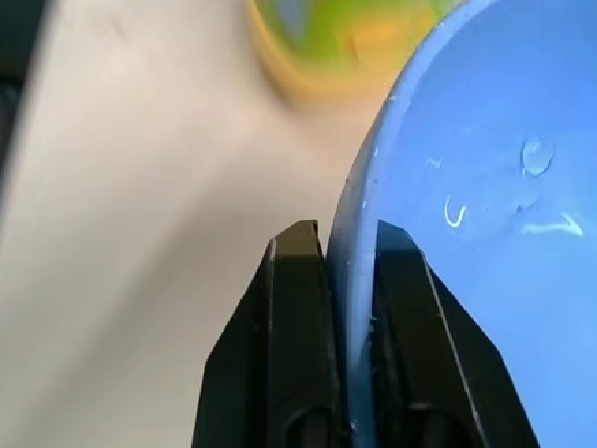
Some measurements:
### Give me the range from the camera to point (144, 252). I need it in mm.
About 212 millimetres

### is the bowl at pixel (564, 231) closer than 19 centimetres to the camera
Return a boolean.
True

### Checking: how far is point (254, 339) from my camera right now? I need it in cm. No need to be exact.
About 7 centimetres

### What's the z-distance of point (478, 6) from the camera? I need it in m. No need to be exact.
About 0.09 metres

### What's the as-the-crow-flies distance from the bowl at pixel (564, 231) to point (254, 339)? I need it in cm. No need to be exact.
About 11 centimetres

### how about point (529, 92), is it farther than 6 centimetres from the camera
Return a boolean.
True

